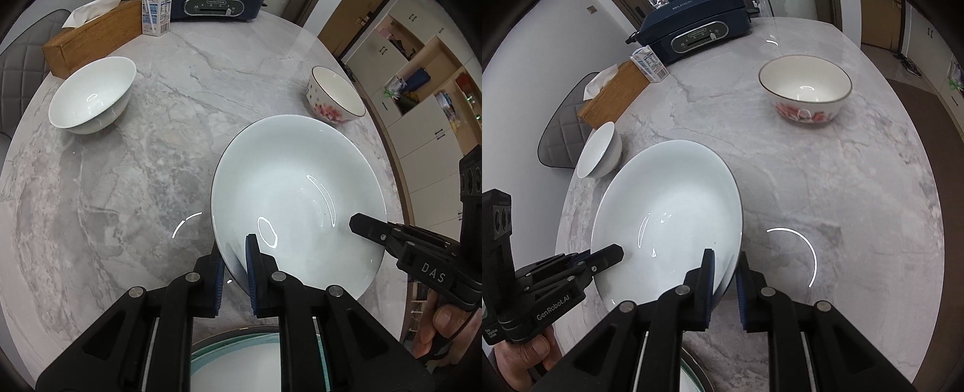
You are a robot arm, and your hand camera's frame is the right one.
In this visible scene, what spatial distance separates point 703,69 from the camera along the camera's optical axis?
33.3cm

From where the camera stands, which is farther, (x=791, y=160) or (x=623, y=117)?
(x=623, y=117)

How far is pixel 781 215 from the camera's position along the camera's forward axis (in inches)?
7.40

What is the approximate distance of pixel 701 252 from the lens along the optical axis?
6.26 inches

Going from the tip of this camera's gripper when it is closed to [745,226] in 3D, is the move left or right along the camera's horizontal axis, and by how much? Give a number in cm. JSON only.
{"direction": "right", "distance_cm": 2.2}

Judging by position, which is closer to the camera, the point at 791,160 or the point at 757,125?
the point at 791,160

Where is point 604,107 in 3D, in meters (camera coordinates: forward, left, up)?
(0.342, 0.301, 0.255)

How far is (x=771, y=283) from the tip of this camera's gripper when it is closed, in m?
0.072

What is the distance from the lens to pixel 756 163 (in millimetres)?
216

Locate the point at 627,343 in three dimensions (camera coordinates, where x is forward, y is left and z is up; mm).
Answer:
(46, 34, -48)

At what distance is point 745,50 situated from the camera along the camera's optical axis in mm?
317

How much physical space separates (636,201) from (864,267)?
0.815 ft

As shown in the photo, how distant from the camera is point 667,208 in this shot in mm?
180

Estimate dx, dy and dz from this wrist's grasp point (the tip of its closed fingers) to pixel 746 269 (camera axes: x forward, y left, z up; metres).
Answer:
(-0.034, -0.011, 0.004)

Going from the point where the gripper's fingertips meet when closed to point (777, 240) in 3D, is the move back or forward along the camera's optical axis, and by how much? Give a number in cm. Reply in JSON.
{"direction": "forward", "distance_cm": 5.2}

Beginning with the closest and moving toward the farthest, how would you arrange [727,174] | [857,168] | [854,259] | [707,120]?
[727,174], [854,259], [857,168], [707,120]

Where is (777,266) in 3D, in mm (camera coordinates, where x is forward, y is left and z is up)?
(174, -53, -57)

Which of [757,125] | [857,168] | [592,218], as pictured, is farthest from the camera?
[592,218]

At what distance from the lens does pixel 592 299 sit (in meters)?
0.244

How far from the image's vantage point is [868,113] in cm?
18.3

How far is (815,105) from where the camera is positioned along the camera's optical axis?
5.99 inches

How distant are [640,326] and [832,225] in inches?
7.23

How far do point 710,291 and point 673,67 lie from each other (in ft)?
1.800

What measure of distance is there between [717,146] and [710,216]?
127 mm

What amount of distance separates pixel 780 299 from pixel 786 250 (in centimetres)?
11.3

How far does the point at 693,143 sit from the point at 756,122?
0.138m

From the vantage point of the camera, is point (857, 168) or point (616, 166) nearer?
point (857, 168)
